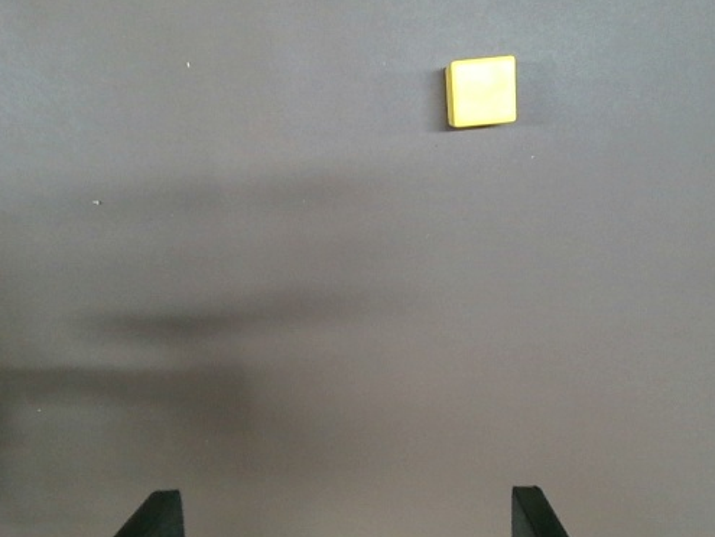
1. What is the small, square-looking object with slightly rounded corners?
A yellow block
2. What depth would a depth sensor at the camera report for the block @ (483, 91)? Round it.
approximately 45 cm
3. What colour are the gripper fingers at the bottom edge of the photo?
Black
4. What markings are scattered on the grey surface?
A few tiny pale specks
